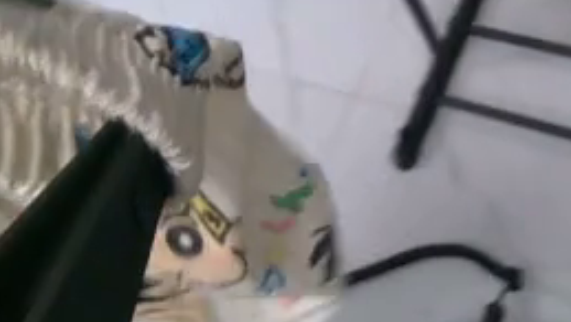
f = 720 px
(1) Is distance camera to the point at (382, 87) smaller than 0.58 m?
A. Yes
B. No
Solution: B
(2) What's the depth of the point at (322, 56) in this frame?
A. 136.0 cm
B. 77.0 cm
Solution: A
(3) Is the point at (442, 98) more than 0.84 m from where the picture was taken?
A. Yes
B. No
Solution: A
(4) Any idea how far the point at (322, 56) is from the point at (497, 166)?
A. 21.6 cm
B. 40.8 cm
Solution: B
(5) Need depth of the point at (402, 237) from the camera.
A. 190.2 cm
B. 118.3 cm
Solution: B
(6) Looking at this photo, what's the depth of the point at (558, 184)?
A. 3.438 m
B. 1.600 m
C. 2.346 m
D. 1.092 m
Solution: D
